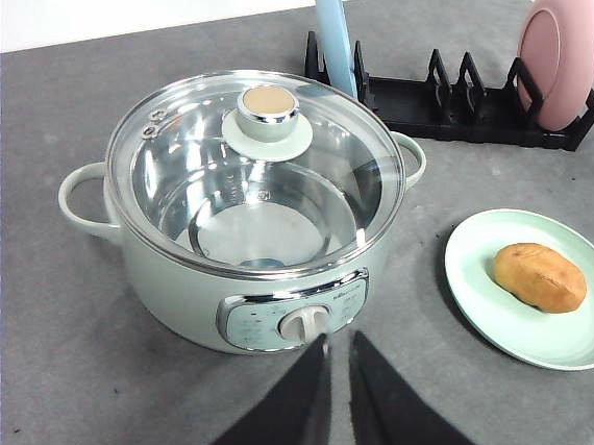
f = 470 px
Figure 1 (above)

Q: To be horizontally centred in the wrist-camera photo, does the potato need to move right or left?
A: Left.
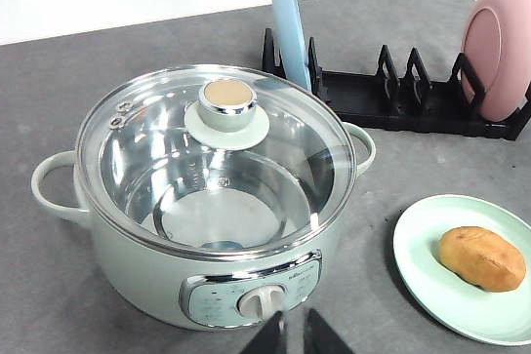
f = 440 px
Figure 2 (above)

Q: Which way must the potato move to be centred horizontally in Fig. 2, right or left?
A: Left.
